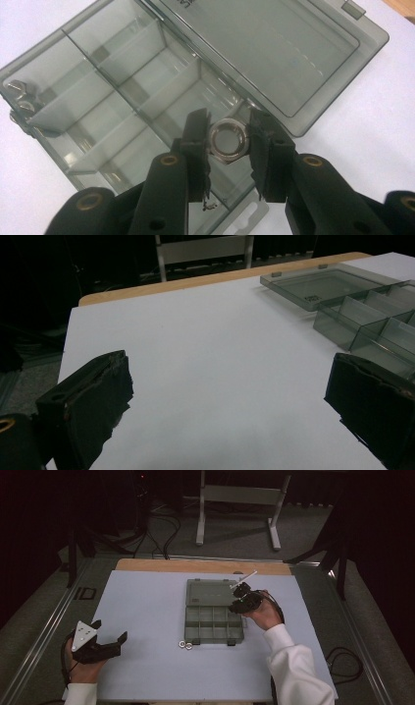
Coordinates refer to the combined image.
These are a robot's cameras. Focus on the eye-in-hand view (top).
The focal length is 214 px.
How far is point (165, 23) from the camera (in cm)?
17.3
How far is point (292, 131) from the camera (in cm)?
16.4
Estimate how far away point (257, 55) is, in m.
0.206
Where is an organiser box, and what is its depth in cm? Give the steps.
Pixel: (121, 69)
Opposite edges: (20, 125), (365, 15)
Size in the image = sqrt((365 - 20)^2 + (125 - 15)^2) = 362 px
Actual size: about 30.9 cm
Depth = focal length * actual size / size in the image = 214 * 30.9 / 362 = 18.3 cm
